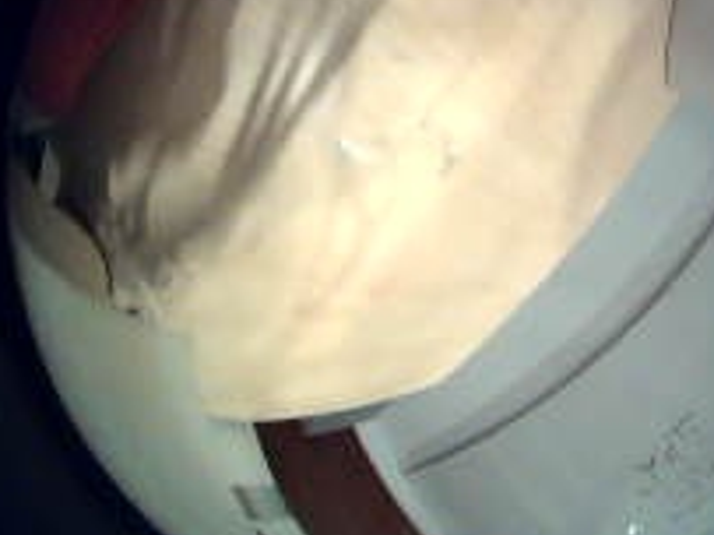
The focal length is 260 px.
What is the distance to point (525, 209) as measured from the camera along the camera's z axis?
158mm

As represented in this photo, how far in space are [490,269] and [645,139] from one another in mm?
233

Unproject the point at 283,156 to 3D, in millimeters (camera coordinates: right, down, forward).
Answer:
(-29, -37, 94)

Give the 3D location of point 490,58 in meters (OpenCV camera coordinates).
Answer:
(0.046, -0.081, 0.072)

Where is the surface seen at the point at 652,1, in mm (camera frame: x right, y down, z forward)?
(167, -158, 30)

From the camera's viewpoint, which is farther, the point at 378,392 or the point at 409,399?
the point at 409,399

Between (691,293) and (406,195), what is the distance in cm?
76.6

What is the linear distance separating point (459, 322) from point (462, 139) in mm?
211

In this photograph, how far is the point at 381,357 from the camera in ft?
0.868

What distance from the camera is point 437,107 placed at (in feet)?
0.288

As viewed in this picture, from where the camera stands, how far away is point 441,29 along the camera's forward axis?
6.3 centimetres

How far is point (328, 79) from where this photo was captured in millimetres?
75

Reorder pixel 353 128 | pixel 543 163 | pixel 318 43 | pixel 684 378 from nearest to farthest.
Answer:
pixel 318 43
pixel 353 128
pixel 543 163
pixel 684 378

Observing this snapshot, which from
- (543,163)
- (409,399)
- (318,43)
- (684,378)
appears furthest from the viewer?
(409,399)

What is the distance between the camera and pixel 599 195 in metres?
0.185

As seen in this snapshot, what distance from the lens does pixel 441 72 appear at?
0.250 ft

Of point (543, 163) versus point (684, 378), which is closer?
point (543, 163)

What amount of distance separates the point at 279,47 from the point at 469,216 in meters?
0.128

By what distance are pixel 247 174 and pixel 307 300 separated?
8.4 cm

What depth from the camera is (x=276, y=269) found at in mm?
137

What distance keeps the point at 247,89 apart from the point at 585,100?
6.92 inches

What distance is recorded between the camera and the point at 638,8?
38 mm

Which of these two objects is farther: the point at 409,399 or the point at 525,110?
the point at 409,399
